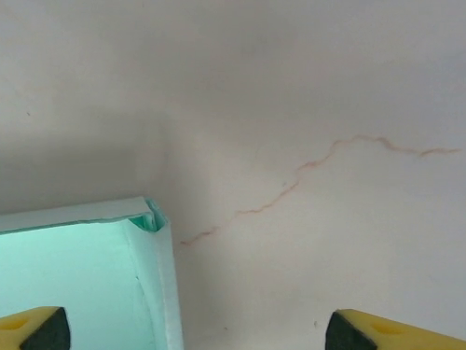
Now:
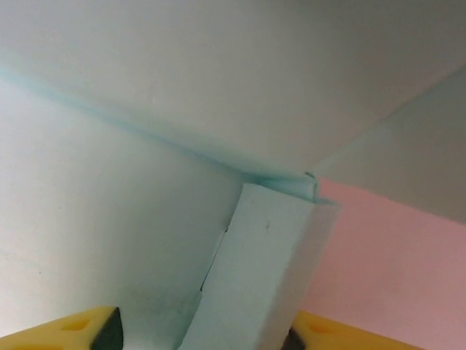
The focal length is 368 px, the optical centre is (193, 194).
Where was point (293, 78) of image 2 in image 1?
out of view
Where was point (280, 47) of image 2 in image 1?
[234, 343]
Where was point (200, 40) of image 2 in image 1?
[190, 342]
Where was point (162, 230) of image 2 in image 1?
out of view
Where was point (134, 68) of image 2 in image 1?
out of view
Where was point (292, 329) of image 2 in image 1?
on the gripper
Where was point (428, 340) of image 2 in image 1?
out of view
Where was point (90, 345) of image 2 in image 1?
on the gripper
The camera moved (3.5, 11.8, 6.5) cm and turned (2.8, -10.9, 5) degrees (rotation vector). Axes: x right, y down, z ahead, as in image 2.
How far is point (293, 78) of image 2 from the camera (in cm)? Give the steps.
In image 1: out of view, so can't triangulate
Estimated depth ~ 10.2 cm
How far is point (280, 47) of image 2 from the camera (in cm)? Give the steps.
In image 1: (234, 343)
Lens distortion: small
Corrected for the turn = (234, 343) rotated by (-2.8, 10.9, -5) degrees = (324, 364)
Disparity in y = 364 - 47 = 317 px
Pixels from centre = 364 - 194 = 170 px
Depth = (focal length * move down - pixels from centre * move ahead) / disparity = (368 * 11.8 - 170 * 6.5) / 317 = (4342.4 - 1105) / 317 = 3237.4 / 317 = 10.2 cm
